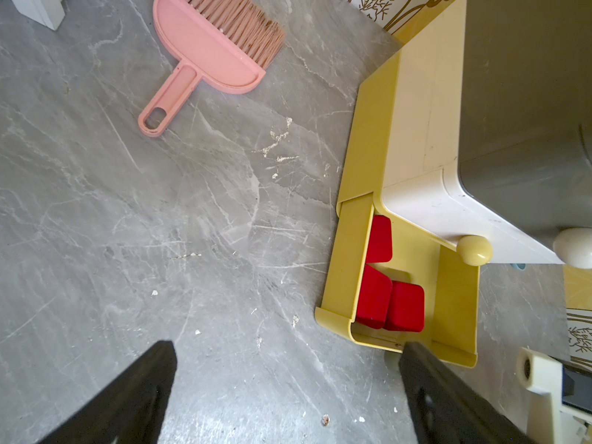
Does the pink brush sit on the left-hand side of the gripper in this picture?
yes
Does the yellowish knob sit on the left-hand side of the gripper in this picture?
no
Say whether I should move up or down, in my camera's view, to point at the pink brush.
up
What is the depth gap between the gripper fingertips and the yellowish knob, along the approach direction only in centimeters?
13
